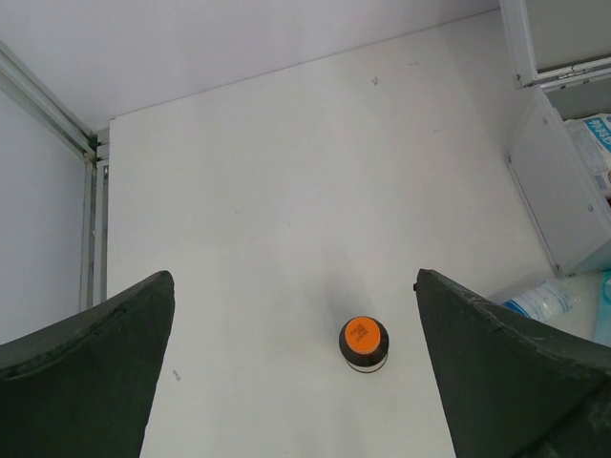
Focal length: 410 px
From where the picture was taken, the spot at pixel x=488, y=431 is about 9.4 cm away.
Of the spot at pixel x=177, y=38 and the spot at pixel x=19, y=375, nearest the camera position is the spot at pixel x=19, y=375.
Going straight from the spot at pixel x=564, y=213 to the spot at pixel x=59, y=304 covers 56.6 cm.
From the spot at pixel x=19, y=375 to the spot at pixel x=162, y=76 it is 58.2 cm.
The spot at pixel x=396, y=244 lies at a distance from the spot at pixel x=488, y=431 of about 37.6 cm.
